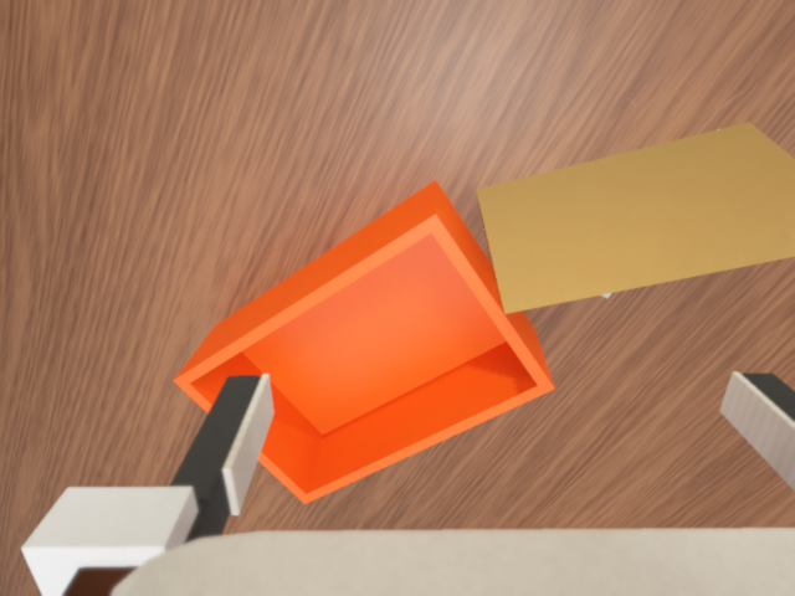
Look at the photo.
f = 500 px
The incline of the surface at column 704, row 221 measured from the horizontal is 74°.
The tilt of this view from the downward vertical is 28°.
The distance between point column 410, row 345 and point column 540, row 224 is 9.9 centimeters.
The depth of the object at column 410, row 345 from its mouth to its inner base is 4.3 centimeters.
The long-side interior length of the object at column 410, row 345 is 13.2 centimeters.
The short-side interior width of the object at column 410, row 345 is 8.4 centimeters.
